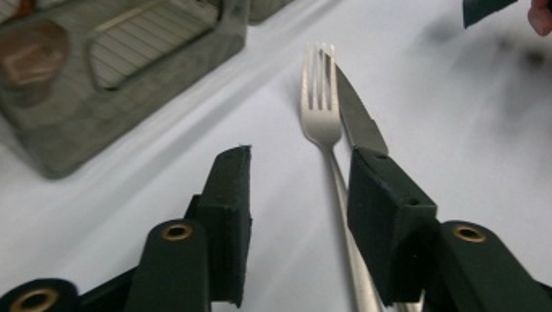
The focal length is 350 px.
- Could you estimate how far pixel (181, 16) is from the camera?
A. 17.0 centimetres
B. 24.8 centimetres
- B
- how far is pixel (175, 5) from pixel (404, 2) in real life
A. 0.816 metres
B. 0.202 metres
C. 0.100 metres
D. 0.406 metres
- B
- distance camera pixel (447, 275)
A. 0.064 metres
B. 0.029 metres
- A
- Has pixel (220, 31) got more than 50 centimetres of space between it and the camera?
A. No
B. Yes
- A
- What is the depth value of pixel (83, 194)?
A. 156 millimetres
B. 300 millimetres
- A
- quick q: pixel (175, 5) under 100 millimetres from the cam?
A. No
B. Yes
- A
